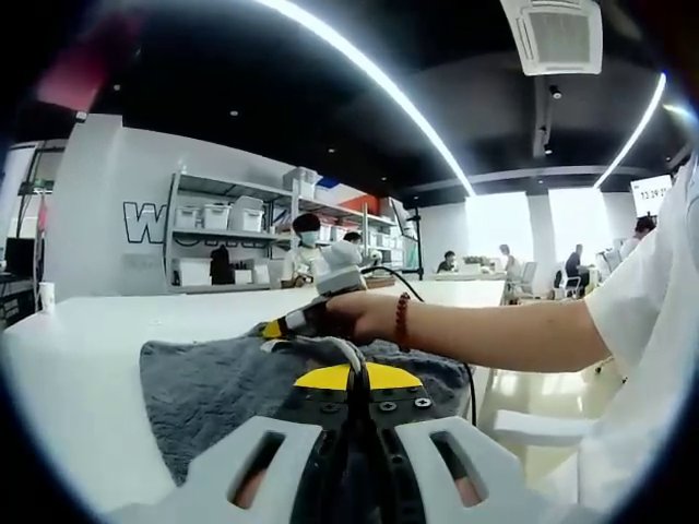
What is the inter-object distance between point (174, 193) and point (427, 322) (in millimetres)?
2370

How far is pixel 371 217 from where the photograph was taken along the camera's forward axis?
4.177 m

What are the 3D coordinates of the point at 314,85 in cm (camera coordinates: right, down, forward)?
(-41.9, -188.4, 192.4)

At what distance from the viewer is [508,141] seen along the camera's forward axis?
9.653 ft

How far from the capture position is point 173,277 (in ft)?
6.325

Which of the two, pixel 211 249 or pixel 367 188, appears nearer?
pixel 211 249

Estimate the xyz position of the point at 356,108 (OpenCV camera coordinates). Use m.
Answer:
(0.043, -1.897, 2.417)

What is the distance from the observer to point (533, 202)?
4404 mm

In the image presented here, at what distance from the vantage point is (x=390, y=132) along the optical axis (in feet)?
9.868

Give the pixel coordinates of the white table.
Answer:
[78, 359]

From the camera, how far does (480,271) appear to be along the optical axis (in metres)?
3.127

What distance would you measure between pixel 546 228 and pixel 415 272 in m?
4.667

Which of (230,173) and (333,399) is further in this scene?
(230,173)

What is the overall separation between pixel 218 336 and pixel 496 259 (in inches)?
159.66

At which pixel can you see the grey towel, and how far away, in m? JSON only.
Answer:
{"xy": [213, 382], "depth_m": 0.186}

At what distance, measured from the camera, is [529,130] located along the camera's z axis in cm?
249.0

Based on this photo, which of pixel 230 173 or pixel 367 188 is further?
pixel 367 188

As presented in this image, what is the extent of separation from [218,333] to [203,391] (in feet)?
0.777

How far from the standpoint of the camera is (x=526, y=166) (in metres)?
3.643
